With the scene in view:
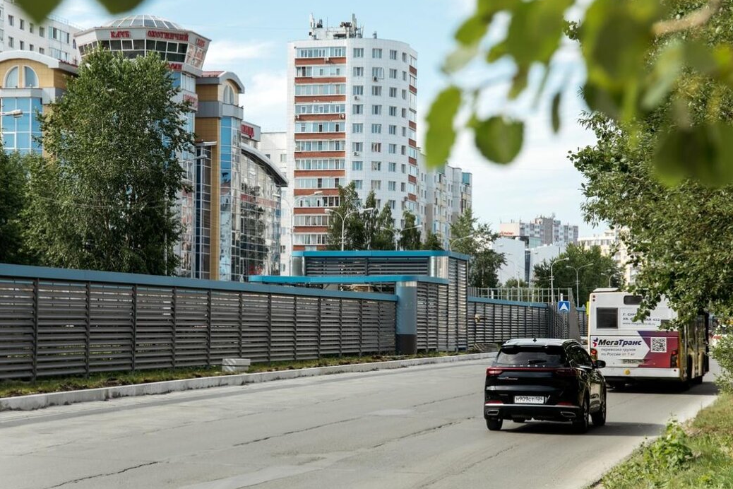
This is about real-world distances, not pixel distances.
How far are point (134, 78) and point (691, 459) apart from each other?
52.2 meters

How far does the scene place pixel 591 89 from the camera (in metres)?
1.67

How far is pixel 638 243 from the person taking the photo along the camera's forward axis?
53.2ft

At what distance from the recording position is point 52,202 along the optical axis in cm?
5772

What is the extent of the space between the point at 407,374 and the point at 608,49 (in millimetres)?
33362

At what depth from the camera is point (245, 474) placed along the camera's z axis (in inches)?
458

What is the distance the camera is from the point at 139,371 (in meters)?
27.1

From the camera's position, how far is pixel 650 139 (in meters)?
8.93

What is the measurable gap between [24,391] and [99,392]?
1.70 meters

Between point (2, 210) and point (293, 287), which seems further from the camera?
point (2, 210)

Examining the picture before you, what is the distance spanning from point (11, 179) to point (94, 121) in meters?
10.3

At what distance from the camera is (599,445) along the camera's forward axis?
613 inches

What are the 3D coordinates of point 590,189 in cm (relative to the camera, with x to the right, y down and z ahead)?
(370, -91, 1721)

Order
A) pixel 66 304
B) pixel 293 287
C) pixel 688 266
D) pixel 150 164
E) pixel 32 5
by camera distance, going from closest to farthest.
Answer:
pixel 32 5 → pixel 688 266 → pixel 66 304 → pixel 293 287 → pixel 150 164

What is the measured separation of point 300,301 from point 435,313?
51.3ft

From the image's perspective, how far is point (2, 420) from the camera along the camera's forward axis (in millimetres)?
16900

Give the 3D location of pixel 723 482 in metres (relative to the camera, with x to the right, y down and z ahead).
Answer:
(3.31, 2.21, 9.72)

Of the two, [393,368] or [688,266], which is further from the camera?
[393,368]

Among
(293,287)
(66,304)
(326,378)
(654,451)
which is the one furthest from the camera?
(293,287)

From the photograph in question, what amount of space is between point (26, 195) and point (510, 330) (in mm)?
32792

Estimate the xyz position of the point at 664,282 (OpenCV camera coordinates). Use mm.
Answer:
(4398, 558, 15453)

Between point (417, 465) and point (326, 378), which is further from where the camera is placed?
point (326, 378)

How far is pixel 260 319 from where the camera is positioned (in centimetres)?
3450
